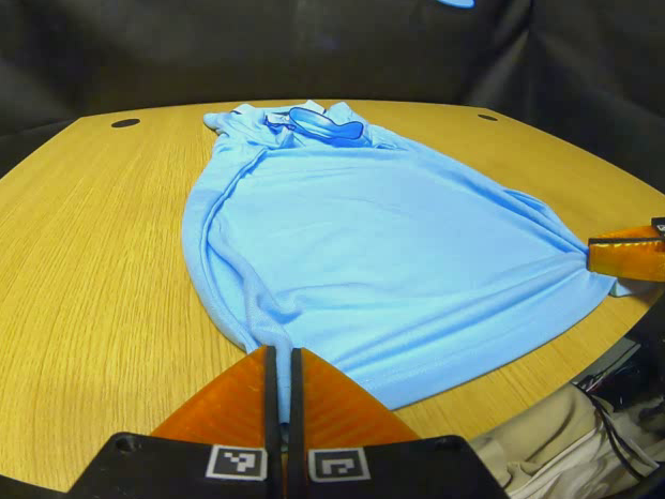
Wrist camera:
How far into the scene is the spot at x=483, y=310, counting from the camera? Answer in mm. Tell me briefly. -> It's roughly 192 mm from the lens.
How far into the scene is the spot at x=135, y=375, counting from the camera? Answer in mm. Tell me briefly. -> It's roughly 137 mm from the lens.
How far into the scene is the spot at x=321, y=190, counting from the camera? Answer in mm. Tell me briefly. -> It's roughly 311 mm from the lens.
How far into the scene is the spot at x=226, y=254, counting from the camera? Answer in mm. Tell me briefly. -> It's roughly 214 mm from the lens.
How far into the scene is the spot at x=528, y=106, counting from the camera? Answer in mm. Tell me briefly. -> It's roughly 862 mm from the lens.
